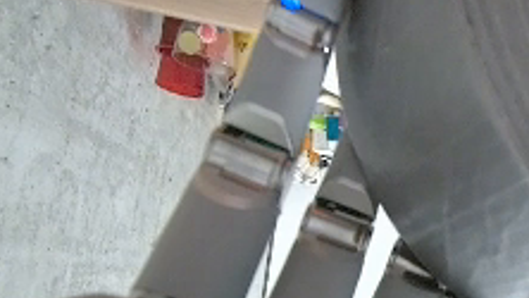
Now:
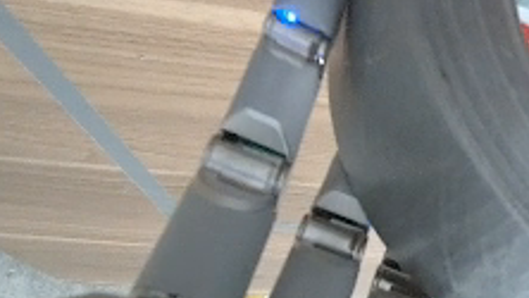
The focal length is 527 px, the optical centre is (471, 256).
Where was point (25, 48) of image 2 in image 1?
out of view
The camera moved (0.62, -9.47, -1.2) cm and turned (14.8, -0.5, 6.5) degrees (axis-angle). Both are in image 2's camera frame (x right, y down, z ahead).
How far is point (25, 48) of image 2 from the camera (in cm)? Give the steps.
In image 1: out of view, so can't triangulate
Depth by eye ≈ 27.5 cm
